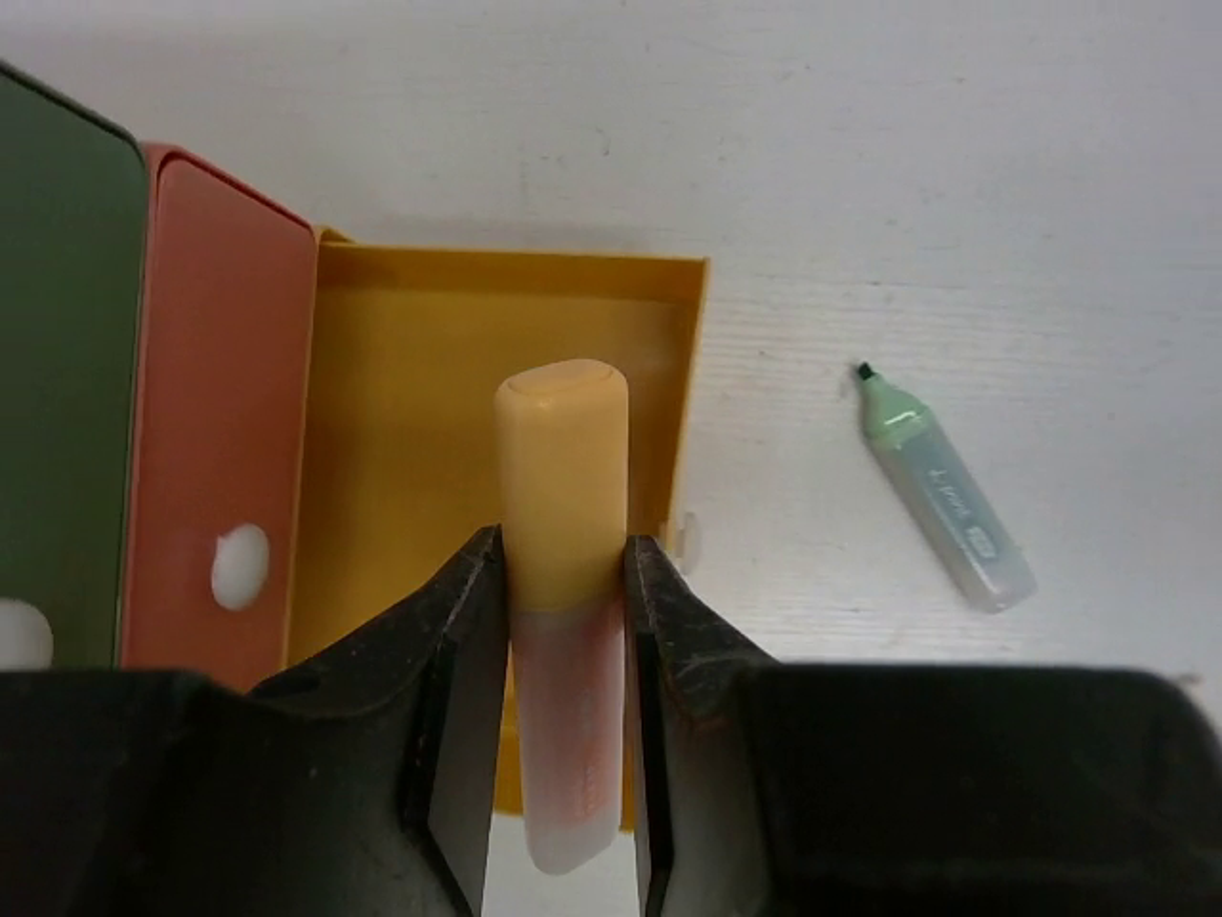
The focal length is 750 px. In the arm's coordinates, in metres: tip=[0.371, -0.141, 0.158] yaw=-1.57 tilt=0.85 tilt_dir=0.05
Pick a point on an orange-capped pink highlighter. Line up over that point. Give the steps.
Orange-capped pink highlighter: pixel (562, 459)
Going straight down, the gripper lands at: (569, 550)
Gap right in the image ≈ 0.001 m
Gap up in the image ≈ 0.019 m
Image right, in the arm's axes = (cos(yaw), sin(yaw)) = (cos(-1.57), sin(-1.57)) = (0.001, -1.000)
Image up, in the arm's axes = (-sin(yaw), cos(yaw)) = (1.000, 0.001)
Move = gap right × image right + gap up × image up = 0.001 × (0.001, -1.000) + 0.019 × (1.000, 0.001) = (0.019, -0.001) m
New position = tip + move = (0.371, -0.141) + (0.019, -0.001) = (0.390, -0.142) m
Distance to move = √(0.019² + (-0.001)²) = 0.019 m
Lined up before moving (within 0.02 m)? 0.019 < 0.02, so yes
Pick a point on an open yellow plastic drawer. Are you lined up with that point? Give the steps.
Open yellow plastic drawer: pixel (392, 421)
Going straight down, the gripper lands at: (569, 550)
Gap right in the image ≈ -0.085 m
Gap up in the image ≈ 0.030 m
Image right, in the arm's axes = (cos(yaw), sin(yaw)) = (cos(-1.57), sin(-1.57)) = (0.001, -1.000)
Image up, in the arm's axes = (-sin(yaw), cos(yaw)) = (1.000, 0.001)
Move = gap right × image right + gap up × image up = -0.085 × (0.001, -1.000) + 0.030 × (1.000, 0.001) = (0.030, 0.085) m
New position = tip + move = (0.371, -0.141) + (0.030, 0.085) = (0.401, -0.056) m
Distance to move = √(0.030² + 0.085²) = 0.090 m
Lined up (within 0.02 m)? 0.090 ≥ 0.02, so no
